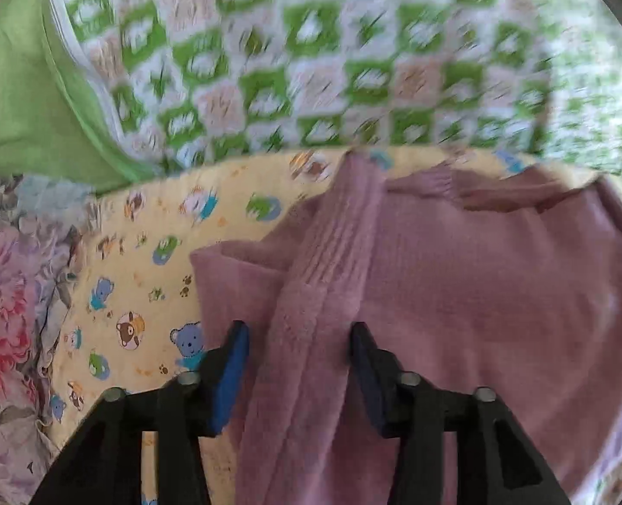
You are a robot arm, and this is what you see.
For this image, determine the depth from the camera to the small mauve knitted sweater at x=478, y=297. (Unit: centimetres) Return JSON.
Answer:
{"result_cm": 12.7}
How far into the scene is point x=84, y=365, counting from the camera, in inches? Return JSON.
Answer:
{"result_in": 6.5}
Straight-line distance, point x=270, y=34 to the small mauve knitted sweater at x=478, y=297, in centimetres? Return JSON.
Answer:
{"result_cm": 22.8}
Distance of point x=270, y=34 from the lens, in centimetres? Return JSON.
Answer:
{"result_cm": 14.8}
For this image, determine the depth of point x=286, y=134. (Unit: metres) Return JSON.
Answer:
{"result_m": 0.226}
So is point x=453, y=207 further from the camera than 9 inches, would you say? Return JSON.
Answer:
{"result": false}
